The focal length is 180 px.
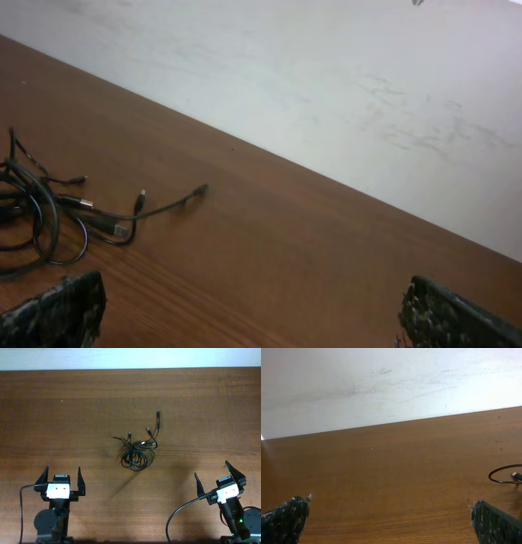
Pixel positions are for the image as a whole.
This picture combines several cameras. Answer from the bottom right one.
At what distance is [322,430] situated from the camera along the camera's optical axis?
0.66 meters

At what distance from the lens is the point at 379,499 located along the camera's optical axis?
0.33 m

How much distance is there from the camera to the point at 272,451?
588mm

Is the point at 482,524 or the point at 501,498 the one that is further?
the point at 501,498

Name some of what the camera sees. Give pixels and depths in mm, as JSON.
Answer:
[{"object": "white wall", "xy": [381, 380], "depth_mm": 565}]

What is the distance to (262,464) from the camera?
1.695 ft

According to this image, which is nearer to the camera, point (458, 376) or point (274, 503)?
point (274, 503)

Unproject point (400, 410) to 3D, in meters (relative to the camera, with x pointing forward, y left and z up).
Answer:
(0.612, -0.033, 0.123)

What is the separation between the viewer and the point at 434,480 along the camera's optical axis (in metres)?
0.35

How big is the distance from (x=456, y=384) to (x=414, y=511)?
0.44 meters

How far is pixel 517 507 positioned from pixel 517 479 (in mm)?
67

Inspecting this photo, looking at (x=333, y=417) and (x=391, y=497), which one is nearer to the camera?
(x=391, y=497)

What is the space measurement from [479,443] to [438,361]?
276 mm

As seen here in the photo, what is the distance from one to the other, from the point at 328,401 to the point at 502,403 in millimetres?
588

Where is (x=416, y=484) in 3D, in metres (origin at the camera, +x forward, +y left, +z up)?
(0.348, -0.050, -0.076)

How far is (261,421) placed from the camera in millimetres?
657

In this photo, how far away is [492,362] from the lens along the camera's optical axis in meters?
0.52

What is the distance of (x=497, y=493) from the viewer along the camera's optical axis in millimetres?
297
